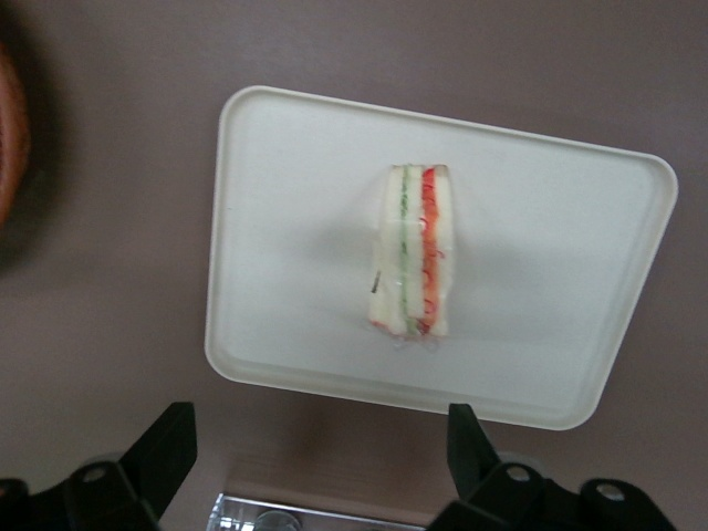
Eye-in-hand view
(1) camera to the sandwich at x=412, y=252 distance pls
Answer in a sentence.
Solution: The sandwich at x=412, y=252 appears at a camera distance of 13.5 inches.
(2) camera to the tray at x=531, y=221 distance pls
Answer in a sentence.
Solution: The tray at x=531, y=221 appears at a camera distance of 14.6 inches.
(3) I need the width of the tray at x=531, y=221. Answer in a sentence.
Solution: The tray at x=531, y=221 measures 10.6 inches across.
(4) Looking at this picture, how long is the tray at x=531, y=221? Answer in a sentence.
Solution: End to end, the tray at x=531, y=221 spans about 15.2 inches.
